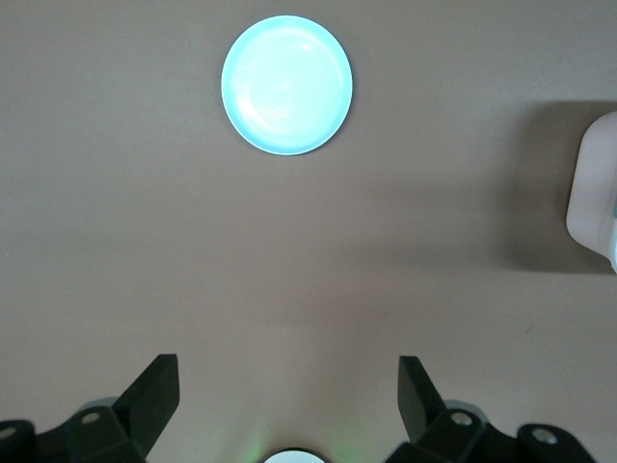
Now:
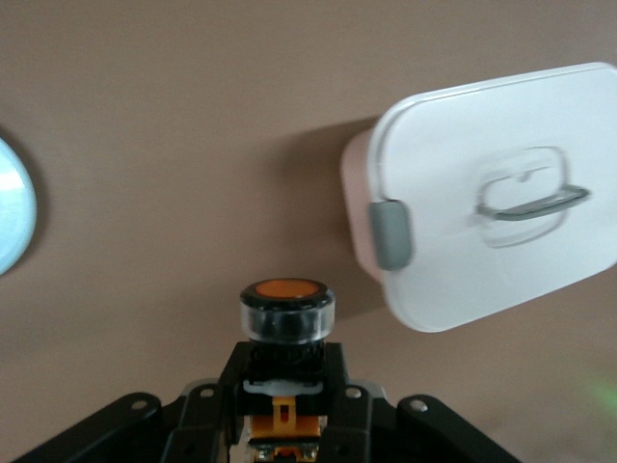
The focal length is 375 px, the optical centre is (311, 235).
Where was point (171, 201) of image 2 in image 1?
[434, 130]
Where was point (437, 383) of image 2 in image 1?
[591, 365]
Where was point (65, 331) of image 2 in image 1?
[327, 204]
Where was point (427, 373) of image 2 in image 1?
[585, 352]
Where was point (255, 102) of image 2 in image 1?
[529, 67]
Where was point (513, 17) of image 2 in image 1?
out of view
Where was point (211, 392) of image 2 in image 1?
on the gripper
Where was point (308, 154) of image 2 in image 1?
[556, 121]
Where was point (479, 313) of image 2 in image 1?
out of view
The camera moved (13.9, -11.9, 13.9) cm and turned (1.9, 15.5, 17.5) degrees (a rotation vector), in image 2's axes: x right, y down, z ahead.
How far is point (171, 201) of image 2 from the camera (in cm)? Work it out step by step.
Match in image 1: (434, 130)
Lens distortion: small
Without the rotation = (434, 130) rotated by (-1.9, -15.5, -17.5) degrees = (296, 131)
Shift in x = 296 - 171 = 125 px
Pixels from centre = 296 - 311 = -15 px
Depth = (focal length * move right - pixels from centre * move ahead) / shift = (375 * 13.9 - (-15) * 13.9) / 125 = (5212.5 - (-208.5)) / 125 = 5421 / 125 = 43.4 cm
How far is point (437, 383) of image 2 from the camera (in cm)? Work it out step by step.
Match in image 1: (591, 365)
Lens distortion: small
Without the rotation = (591, 365) rotated by (-1.9, -15.5, -17.5) degrees = (482, 295)
Shift in y = 295 - 383 = -88 px
Pixels from centre = 295 - 235 = 60 px
Depth = (focal length * move down - pixels from centre * move ahead) / shift = (375 * (-11.9) - 60 * 13.9) / (-88) = (-4462.5 - 834) / (-88) = -5296.5 / (-88) = 60.2 cm
